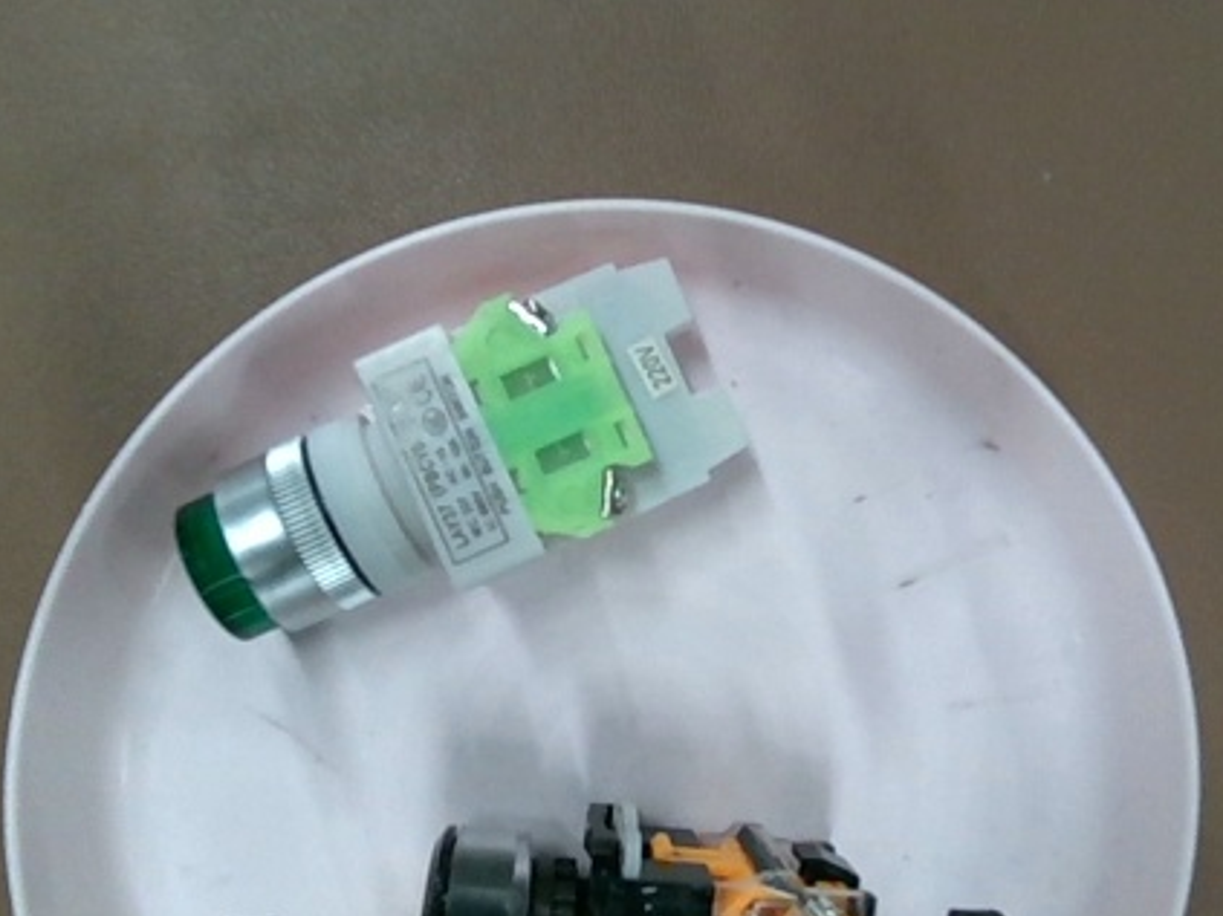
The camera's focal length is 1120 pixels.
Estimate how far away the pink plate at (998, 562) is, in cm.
17.4
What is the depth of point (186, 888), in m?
0.182
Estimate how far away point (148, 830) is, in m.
0.181
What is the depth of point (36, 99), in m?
0.183
